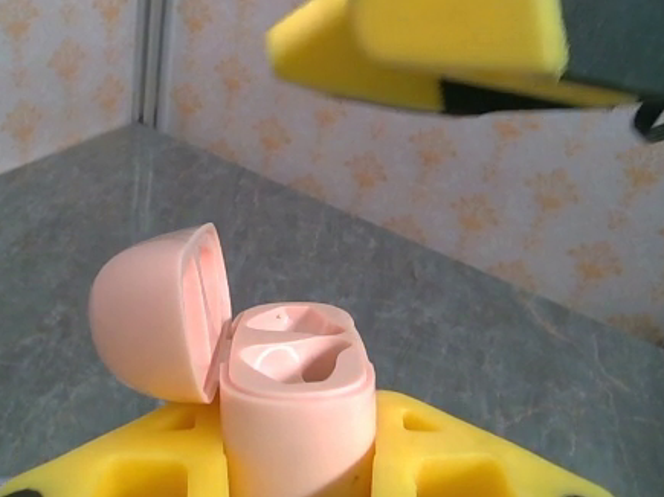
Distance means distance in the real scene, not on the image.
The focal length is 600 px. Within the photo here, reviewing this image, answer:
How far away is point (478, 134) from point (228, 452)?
653 mm

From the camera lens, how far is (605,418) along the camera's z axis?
0.54 meters

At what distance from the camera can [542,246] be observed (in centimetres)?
70.8

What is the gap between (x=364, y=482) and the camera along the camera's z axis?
7.4 centimetres

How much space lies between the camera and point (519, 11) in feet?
0.34

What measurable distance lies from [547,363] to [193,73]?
572 mm

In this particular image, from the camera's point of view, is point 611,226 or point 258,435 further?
point 611,226

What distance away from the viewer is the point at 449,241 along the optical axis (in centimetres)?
75.5

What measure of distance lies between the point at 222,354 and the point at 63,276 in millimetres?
504

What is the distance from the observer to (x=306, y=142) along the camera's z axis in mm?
780

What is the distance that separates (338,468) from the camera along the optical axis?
0.07m

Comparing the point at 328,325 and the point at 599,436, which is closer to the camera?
the point at 328,325

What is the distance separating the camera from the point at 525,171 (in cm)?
67.8

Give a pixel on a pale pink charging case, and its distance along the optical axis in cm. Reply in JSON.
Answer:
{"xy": [296, 433], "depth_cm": 6.9}

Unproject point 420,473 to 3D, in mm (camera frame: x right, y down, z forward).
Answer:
(10, 25, 70)

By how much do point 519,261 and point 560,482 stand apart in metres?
0.69

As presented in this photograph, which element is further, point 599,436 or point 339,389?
point 599,436

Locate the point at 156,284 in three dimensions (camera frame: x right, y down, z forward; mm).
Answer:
(-21, 4, 72)
